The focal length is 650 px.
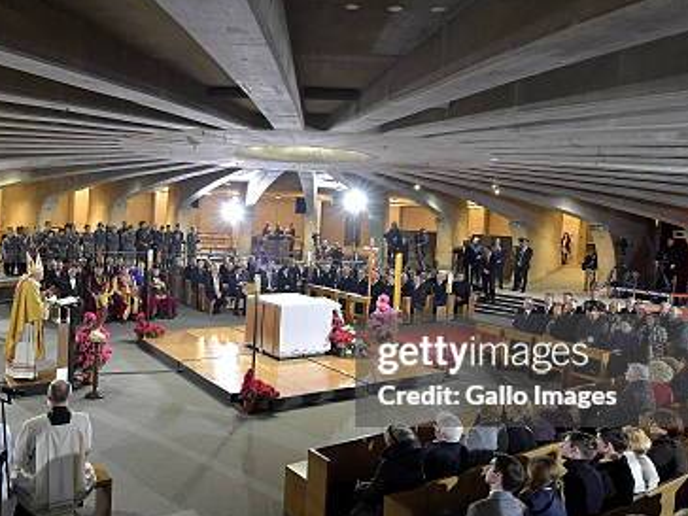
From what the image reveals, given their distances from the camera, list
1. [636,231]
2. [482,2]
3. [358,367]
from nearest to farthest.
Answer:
[482,2]
[358,367]
[636,231]

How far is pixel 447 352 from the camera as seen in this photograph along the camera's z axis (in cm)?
1287

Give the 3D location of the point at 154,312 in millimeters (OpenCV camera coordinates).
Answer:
(-4447, 1285, 14670)

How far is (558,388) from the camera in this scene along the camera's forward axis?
10.9m

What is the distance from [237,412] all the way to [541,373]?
18.6 ft

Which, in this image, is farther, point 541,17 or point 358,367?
point 358,367

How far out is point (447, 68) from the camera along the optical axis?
5141 mm

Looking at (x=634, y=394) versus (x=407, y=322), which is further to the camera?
(x=407, y=322)

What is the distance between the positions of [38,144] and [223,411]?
5503mm

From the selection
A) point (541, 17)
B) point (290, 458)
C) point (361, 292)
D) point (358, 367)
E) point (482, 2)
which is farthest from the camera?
point (361, 292)

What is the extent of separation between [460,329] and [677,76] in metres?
11.2

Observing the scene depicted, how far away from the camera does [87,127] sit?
8.19m

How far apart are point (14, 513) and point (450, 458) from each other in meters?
3.54

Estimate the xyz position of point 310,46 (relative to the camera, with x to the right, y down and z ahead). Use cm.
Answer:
(-32, -198, 600)

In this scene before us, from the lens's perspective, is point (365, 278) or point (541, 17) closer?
point (541, 17)

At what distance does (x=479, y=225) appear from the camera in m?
27.4

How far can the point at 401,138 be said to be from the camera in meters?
9.48

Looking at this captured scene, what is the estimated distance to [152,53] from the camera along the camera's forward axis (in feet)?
20.1

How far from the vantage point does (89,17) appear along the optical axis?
4.96 metres

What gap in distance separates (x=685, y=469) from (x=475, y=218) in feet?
71.6

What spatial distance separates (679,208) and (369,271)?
31.0ft

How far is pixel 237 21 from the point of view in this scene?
3681 mm

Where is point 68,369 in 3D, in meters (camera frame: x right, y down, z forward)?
(-3.96, 1.61, 8.90)
